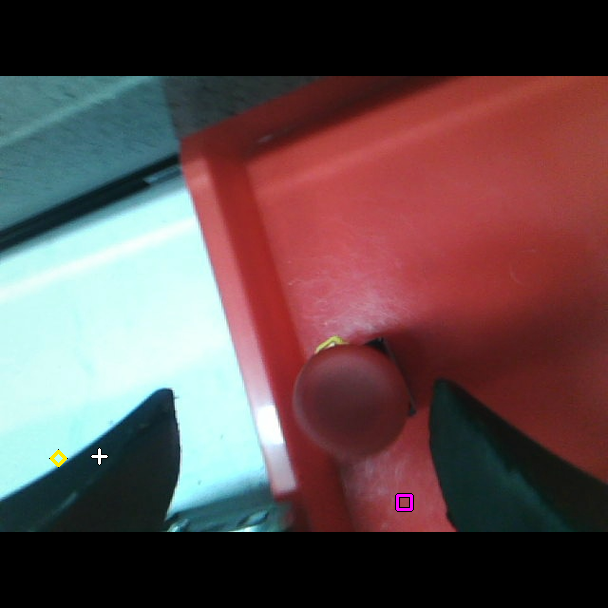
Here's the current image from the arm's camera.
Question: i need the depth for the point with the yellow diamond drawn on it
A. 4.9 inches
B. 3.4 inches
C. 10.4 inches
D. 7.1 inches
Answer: C

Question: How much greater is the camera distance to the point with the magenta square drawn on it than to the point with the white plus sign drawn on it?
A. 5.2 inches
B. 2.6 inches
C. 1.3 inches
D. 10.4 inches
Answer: A

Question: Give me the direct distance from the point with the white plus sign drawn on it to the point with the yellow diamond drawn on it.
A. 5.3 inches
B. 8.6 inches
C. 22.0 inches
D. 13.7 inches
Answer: B

